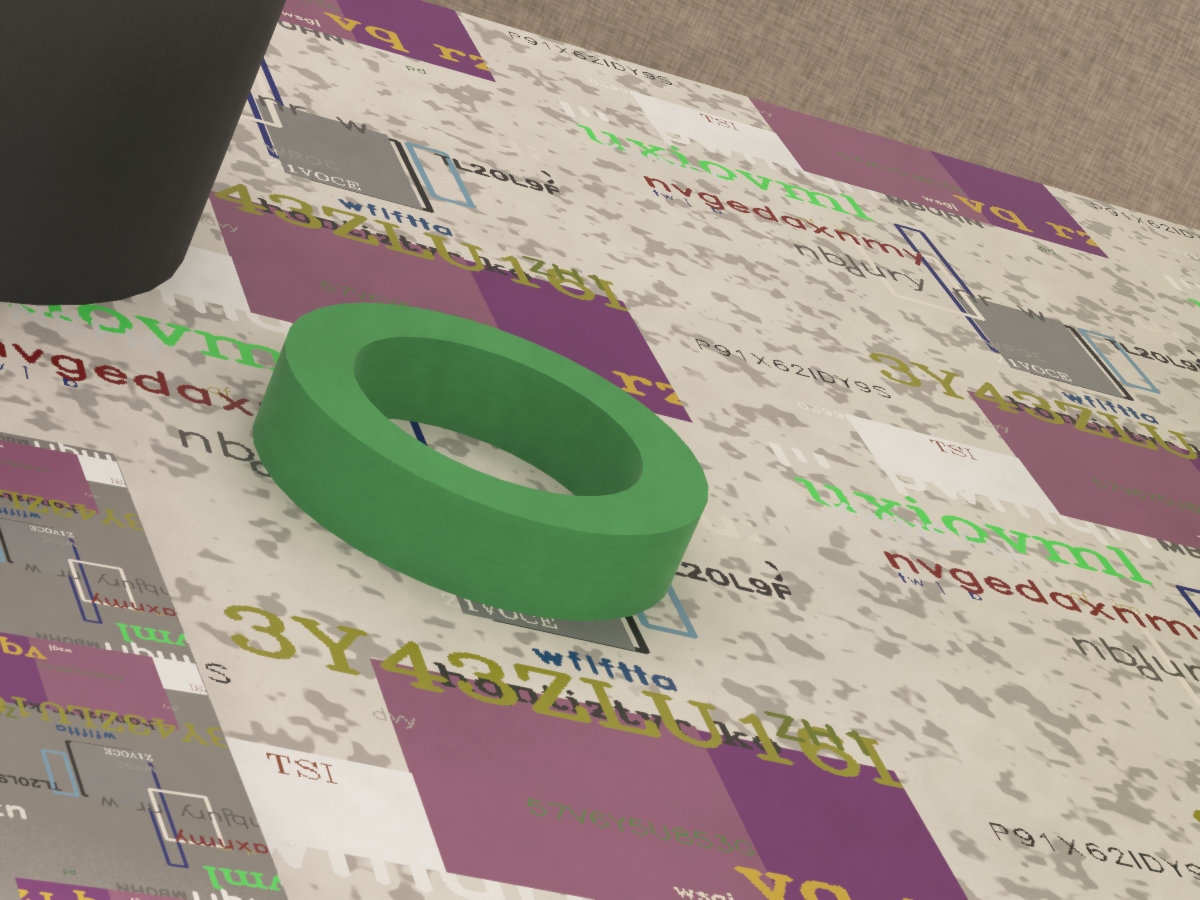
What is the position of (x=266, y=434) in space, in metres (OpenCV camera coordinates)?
(-0.080, -0.004, 0.771)

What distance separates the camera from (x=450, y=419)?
829 millimetres

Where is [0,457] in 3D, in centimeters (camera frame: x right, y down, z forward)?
(-12.9, 0.2, 69.5)

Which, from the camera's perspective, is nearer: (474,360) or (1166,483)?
(474,360)

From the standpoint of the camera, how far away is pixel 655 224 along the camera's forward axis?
104.3cm

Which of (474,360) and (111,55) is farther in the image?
(474,360)

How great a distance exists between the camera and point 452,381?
0.824 m

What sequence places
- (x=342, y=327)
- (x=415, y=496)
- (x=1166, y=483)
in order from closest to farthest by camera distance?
(x=415, y=496) → (x=342, y=327) → (x=1166, y=483)

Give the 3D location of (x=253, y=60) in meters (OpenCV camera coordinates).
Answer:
(-0.089, -0.100, 0.823)

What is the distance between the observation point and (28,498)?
68.3 cm

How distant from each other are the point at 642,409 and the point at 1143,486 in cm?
23.2

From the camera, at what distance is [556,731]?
0.706 metres

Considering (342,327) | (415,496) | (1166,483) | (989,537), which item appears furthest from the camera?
(1166,483)

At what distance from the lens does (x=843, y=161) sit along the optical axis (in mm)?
1192

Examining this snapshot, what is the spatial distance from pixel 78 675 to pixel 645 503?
188 mm

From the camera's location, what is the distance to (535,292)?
0.945 meters

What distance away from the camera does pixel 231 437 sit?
77.7cm

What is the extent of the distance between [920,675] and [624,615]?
3.32 inches

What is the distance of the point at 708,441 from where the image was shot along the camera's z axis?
89.2 cm

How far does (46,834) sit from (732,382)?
1.322ft

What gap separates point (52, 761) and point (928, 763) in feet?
0.808

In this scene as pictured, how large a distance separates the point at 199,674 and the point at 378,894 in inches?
2.43
